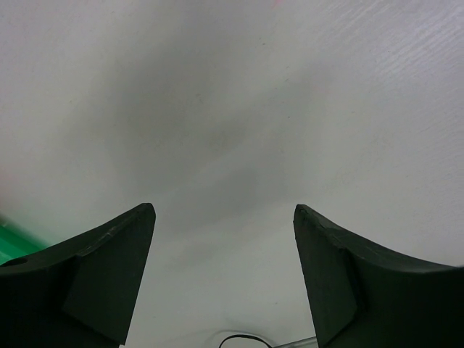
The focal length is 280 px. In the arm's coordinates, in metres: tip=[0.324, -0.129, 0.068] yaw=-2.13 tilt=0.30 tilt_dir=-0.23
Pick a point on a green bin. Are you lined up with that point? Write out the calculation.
Green bin: at (10, 239)
Spot straight below the gripper: (234, 150)
Error right in the image ~ -0.208 m
Error up in the image ~ -0.095 m
Image right, in the arm's axes = (cos(yaw), sin(yaw)) = (cos(-2.13), sin(-2.13)) = (-0.531, -0.848)
Image up, in the arm's axes = (-sin(yaw), cos(yaw)) = (0.848, -0.531)
Move = error right * image right + error up * image up = -0.208 * (-0.531, -0.848) + (-0.095) * (0.848, -0.531) = (0.030, 0.227) m
Target = tip + move = (0.324, -0.129) + (0.030, 0.227) = (0.354, 0.098) m
Distance to move = sqrt(0.030**2 + 0.227**2) = 0.229 m
Lined up (within 0.02 m)? 0.229 >= 0.02, so no
